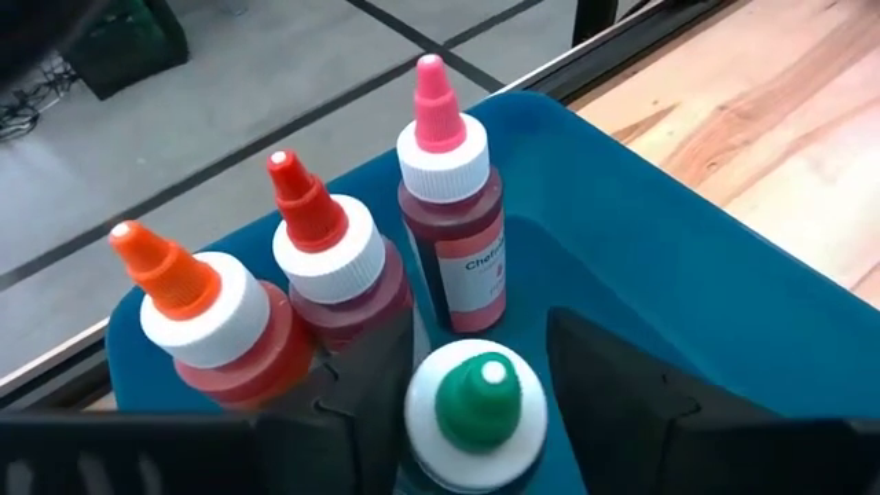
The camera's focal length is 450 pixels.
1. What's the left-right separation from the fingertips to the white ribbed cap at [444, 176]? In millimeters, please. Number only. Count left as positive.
10
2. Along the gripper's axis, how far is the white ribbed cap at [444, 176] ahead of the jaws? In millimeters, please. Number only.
29
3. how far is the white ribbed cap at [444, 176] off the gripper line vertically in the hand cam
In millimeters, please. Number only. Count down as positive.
-32
